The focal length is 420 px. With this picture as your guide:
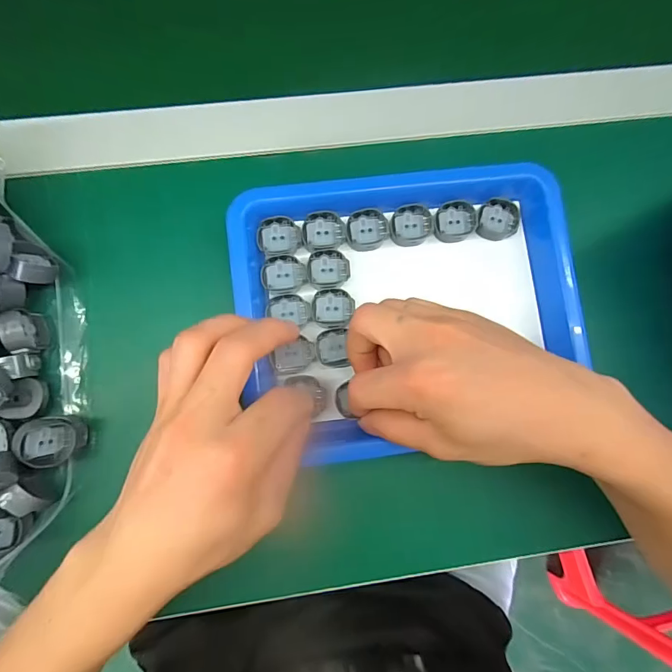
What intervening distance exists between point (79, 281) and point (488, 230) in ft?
0.912

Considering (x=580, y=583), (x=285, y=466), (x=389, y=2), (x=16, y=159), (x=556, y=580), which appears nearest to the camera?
(x=285, y=466)

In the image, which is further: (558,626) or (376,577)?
(558,626)

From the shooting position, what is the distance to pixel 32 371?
259 mm

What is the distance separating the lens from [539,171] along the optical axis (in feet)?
0.899

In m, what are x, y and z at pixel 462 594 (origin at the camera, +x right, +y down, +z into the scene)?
(0.120, 0.247, 0.400)

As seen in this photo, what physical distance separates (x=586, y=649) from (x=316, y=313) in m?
1.177

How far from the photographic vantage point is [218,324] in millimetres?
215

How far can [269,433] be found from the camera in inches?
7.66

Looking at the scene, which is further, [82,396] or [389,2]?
[389,2]

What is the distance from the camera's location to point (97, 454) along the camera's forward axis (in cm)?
26.7

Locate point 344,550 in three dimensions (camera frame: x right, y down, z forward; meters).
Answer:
(0.006, 0.143, 0.279)

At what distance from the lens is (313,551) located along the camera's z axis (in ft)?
0.900

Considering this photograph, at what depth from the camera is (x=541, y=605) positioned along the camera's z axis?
103.8cm

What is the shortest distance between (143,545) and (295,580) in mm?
122

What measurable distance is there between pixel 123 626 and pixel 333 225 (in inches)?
9.57

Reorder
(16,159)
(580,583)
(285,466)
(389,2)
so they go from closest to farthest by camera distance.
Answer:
(285,466) → (16,159) → (580,583) → (389,2)

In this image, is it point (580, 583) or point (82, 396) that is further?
point (580, 583)

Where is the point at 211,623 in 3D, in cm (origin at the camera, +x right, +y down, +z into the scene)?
(-10.7, 24.6, 36.0)

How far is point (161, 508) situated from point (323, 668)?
22.3 centimetres

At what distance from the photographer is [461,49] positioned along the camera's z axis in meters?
1.167

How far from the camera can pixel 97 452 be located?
268mm

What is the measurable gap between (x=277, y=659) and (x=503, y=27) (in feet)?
4.644
